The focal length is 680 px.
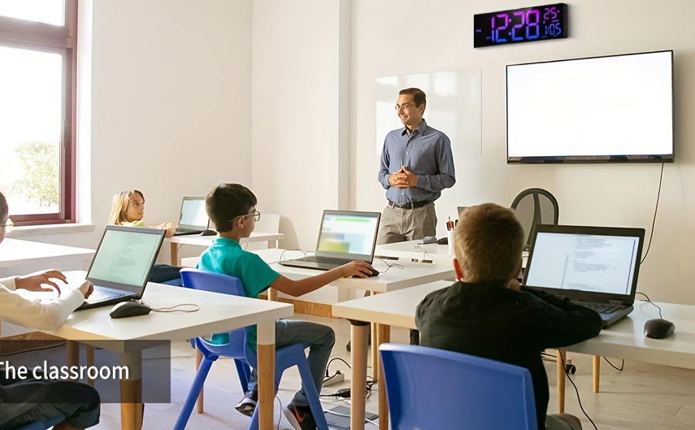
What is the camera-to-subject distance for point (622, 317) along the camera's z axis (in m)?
1.96

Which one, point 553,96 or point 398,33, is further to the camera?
point 398,33

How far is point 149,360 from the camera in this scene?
4213 mm

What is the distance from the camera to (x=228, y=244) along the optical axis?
267cm

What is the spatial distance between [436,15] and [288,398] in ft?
10.6

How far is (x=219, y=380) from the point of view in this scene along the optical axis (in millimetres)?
3795

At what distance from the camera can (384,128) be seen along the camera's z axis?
5608 mm

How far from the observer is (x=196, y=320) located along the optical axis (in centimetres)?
200

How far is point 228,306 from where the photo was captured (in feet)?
7.30

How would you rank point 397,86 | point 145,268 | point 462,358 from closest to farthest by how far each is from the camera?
point 462,358 < point 145,268 < point 397,86

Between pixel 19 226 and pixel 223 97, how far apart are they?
2.17m

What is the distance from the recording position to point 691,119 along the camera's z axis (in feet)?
13.8

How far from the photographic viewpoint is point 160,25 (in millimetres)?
5647

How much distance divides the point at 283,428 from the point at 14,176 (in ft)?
10.1

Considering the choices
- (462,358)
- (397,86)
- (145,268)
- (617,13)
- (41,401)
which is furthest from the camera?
(397,86)

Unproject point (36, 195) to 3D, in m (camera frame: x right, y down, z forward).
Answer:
(-2.30, -0.14, 5.06)

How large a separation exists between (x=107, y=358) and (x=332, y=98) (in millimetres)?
2813

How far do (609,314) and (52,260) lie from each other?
8.87ft

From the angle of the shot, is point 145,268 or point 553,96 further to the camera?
point 553,96

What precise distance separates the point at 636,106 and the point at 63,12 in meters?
4.17

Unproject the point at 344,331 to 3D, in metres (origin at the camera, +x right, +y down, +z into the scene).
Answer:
(-0.02, 0.87, 5.12)

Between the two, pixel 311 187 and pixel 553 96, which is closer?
pixel 553 96

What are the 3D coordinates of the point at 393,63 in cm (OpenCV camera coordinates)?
(38, -123, 556)
